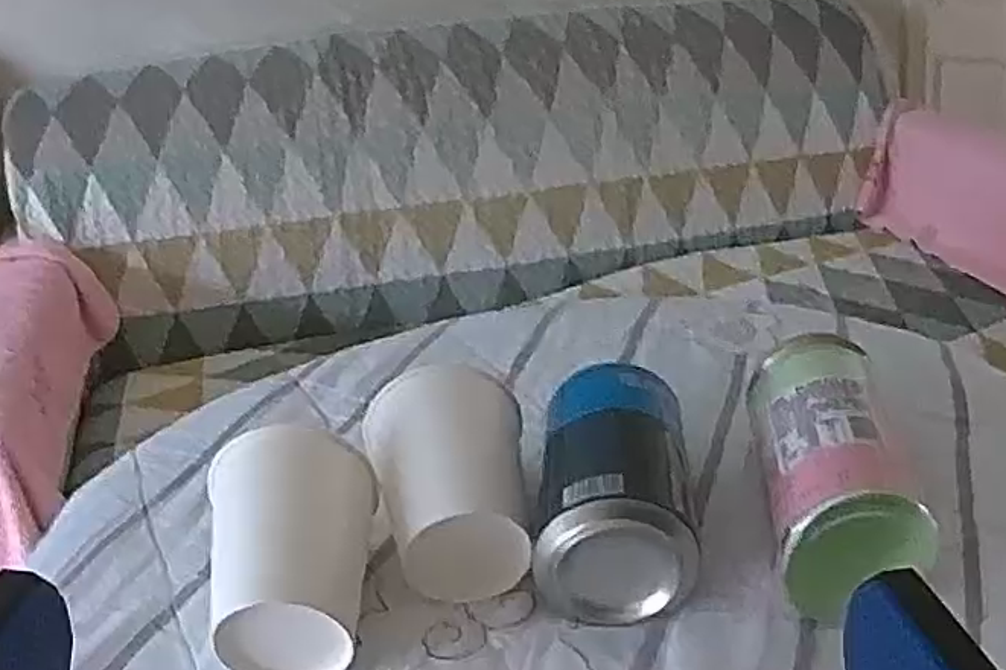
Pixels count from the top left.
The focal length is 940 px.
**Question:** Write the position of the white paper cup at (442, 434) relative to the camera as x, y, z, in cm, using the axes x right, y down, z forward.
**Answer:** (-0.3, 5.2, 37.9)

